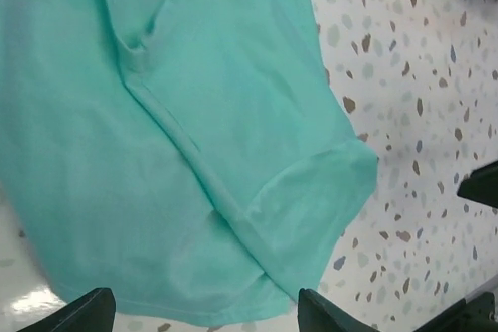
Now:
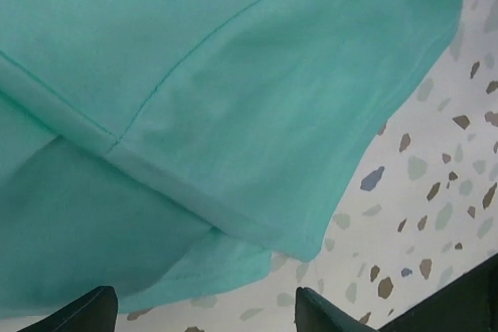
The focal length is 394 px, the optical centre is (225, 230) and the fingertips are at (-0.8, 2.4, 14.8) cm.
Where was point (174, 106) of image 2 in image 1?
[261, 202]
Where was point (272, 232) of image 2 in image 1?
[291, 282]
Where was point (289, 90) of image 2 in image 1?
[301, 204]
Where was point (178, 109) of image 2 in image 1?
[262, 203]
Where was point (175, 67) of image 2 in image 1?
[265, 184]
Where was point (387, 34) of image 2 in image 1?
[344, 183]
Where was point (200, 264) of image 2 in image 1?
[253, 297]
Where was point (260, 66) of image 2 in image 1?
[292, 191]
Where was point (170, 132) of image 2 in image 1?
[259, 214]
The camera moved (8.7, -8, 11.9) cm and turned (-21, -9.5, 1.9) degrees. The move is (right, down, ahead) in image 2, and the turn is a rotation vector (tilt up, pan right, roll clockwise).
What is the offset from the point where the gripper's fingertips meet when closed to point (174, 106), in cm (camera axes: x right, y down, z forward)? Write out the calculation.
Match in image 1: (261, 202)
Lens distortion: small
With the camera's turn undone = (261, 202) rotated by (21, 9.5, -1.9) degrees = (333, 39)
Disparity in x = 333 - 174 = 159 px
Pixels from centre = 333 - 225 = 108 px
Depth = (focal length * move right - pixels from centre * move ahead) / disparity = (394 * 8.7 - 108 * 11.9) / 159 = (3427.8 - 1285.2) / 159 = 2142.6 / 159 = 13.5 cm
Right of the camera = (x - centre x) * depth / focal length = (174 - 225) * 13.5 / 394 = -1.7 cm
Down from the camera = (y - centre y) * depth / focal length = (106 - 230) * 13.5 / 394 = -4.2 cm
Offset = (right, down, depth) - fingertips = (-1.7, -4.2, 13.5) - (-0.8, 2.4, 14.8) = (-0.9, -6.6, -1.3) cm
Is that point where the fingertips would close? no
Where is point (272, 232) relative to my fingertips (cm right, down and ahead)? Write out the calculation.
Match in image 1: (291, 282)
Lens distortion: small
With the camera's turn undone = (291, 282) rotated by (21, 9.5, -1.9) degrees = (363, 131)
Disparity in y = 131 - 232 = -101 px
Pixels from centre = 131 - 230 = -99 px
Depth = (focal length * move down - pixels from centre * move ahead) / disparity = (394 * (-8) - (-99) * 11.9) / (-101) = (-3152 - (-1178.1)) / (-101) = -1973.9 / (-101) = 19.5 cm
Right of the camera = (x - centre x) * depth / focal length = (272 - 225) * 19.5 / 394 = 2.3 cm
Down from the camera = (y - centre y) * depth / focal length = (232 - 230) * 19.5 / 394 = 0.1 cm
Offset = (right, down, depth) - fingertips = (2.3, 0.1, 19.5) - (-0.8, 2.4, 14.8) = (3.1, -2.3, 4.7) cm
Is that point where the fingertips would close? no
